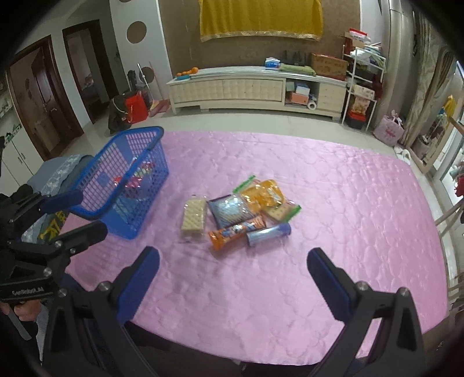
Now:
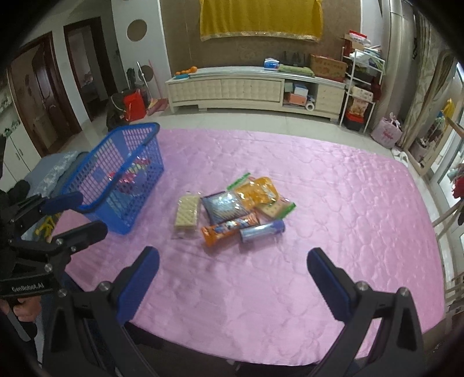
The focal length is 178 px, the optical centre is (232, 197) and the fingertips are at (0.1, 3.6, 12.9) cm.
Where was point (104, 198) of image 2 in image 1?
[110, 204]
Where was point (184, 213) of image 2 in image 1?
[190, 217]
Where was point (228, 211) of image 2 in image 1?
[235, 214]
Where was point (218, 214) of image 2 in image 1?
[224, 217]
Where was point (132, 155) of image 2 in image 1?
[137, 160]
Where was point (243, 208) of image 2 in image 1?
[249, 211]
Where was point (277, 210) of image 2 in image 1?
[283, 213]
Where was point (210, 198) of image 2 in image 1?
[216, 202]
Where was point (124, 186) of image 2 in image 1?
[130, 191]
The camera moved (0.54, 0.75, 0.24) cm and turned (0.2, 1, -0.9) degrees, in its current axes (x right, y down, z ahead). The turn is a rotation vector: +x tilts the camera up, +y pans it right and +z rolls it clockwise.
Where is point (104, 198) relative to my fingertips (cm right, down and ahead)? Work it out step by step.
Match in image 1: (110, 204)
Lens distortion: too large to triangulate
Depth ≈ 22.6 cm
Right of the camera ≈ -20.1 cm
Down from the camera ≈ 0.2 cm
Offset = (right, down, depth) - fingertips = (-20.1, 0.2, 22.6) - (0.1, 3.6, 12.9) = (-20.2, -3.4, 9.7) cm
Between the fingers? no
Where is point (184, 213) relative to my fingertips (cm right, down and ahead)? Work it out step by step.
Match in image 1: (190, 217)
Lens distortion: small
Without the rotation = (190, 217) rotated by (-0.2, -1, 0.9) degrees = (186, 217)
Disparity in y = 217 - 213 = 4 px, too small to triangulate
Depth ≈ 32.6 cm
Right of the camera ≈ -9.1 cm
Down from the camera ≈ 3.1 cm
Offset = (right, down, depth) - fingertips = (-9.1, 3.1, 32.6) - (0.1, 3.6, 12.9) = (-9.2, -0.5, 19.7) cm
Between the fingers? no
